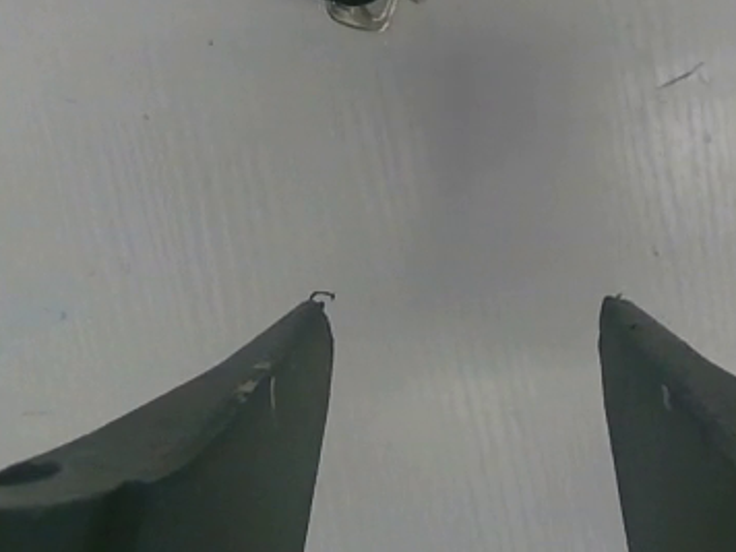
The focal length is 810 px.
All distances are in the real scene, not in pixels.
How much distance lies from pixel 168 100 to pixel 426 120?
0.257ft

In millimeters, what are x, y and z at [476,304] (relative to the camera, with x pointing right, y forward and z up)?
(34, 247, -9)

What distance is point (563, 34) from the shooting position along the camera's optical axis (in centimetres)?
22.1

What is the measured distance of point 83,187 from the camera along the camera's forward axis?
0.855 ft

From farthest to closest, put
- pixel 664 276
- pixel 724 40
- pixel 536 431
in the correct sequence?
1. pixel 536 431
2. pixel 664 276
3. pixel 724 40

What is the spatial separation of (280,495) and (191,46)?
0.171m

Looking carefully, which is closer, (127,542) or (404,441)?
(127,542)

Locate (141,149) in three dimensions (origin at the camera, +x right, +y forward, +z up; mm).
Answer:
(-68, 254, 39)

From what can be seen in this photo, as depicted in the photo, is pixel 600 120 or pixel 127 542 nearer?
pixel 127 542

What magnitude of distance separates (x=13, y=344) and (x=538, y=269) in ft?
0.565

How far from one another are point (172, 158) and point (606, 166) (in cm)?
13.1

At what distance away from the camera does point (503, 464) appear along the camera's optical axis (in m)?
0.259

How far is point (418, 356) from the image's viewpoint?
25.5cm

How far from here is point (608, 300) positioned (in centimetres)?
14.4

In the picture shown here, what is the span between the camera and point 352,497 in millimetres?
272

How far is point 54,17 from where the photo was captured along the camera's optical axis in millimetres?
248

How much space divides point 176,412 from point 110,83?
17.8 cm

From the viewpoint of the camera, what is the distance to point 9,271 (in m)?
0.273

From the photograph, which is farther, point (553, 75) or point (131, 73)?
point (131, 73)

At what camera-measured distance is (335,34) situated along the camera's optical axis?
23.3 cm

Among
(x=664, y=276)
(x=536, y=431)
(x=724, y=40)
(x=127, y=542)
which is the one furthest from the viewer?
(x=536, y=431)

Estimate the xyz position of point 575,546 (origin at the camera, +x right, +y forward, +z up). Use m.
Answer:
(0.068, 0.262, -0.088)

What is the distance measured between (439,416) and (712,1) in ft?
0.490
